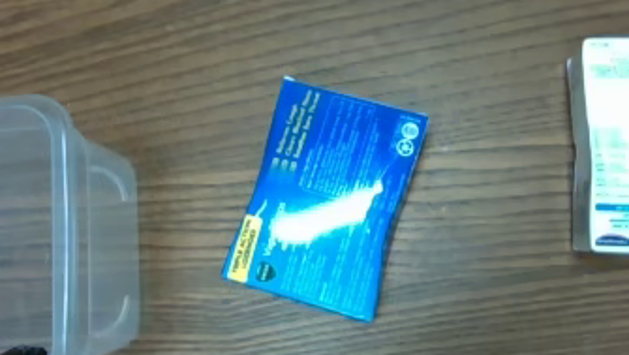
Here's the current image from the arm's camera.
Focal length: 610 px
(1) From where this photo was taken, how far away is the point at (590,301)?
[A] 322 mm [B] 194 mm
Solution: [A]
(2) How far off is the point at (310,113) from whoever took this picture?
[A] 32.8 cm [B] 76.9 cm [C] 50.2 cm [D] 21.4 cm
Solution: [A]
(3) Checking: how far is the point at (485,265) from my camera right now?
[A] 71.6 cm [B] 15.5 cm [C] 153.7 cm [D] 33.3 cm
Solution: [D]
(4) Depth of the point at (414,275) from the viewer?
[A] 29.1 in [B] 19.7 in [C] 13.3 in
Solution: [C]
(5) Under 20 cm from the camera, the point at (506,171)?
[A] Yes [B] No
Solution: [B]
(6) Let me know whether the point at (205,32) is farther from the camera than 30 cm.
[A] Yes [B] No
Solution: [A]
